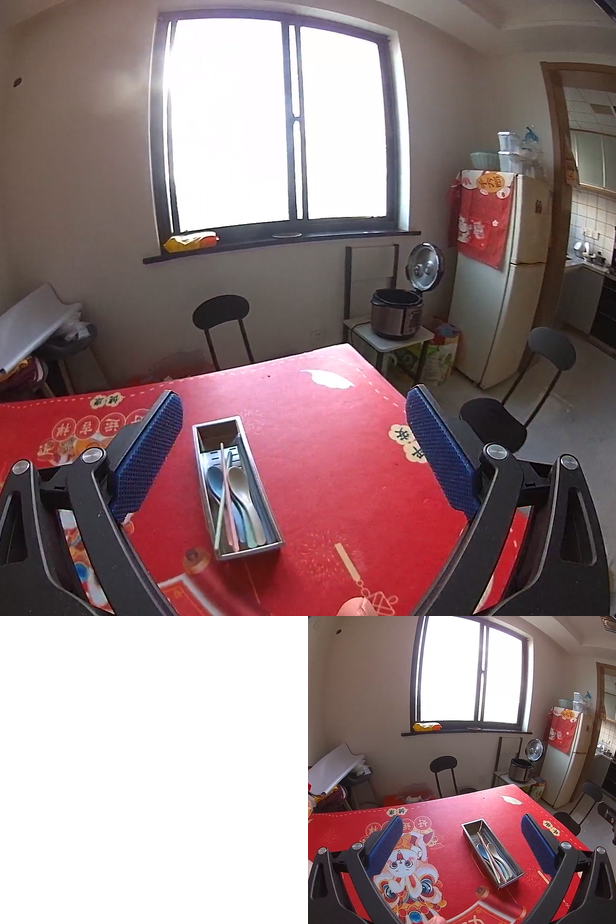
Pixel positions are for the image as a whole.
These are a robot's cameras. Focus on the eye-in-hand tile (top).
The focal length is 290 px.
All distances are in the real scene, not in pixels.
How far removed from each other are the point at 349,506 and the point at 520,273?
5.282ft

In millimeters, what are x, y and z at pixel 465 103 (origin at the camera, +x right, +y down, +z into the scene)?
(1188, -1517, 1537)

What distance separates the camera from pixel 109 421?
1.746ft

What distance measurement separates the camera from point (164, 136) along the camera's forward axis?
1092mm

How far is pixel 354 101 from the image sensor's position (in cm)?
143.3

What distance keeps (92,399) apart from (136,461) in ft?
2.490

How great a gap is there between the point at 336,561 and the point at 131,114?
163.8 centimetres

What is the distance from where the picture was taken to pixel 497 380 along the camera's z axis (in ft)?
5.533

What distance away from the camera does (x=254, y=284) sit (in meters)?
1.446

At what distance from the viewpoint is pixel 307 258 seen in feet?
4.981

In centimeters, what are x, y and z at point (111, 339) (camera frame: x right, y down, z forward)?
(-98.5, 15.7, 122.9)

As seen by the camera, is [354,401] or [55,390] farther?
[55,390]

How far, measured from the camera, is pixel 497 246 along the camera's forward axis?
140.6 cm

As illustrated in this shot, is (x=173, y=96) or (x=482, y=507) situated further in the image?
(x=173, y=96)

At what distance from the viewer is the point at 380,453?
491 millimetres

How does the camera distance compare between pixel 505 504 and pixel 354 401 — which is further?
pixel 354 401

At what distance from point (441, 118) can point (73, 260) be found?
2.320 meters
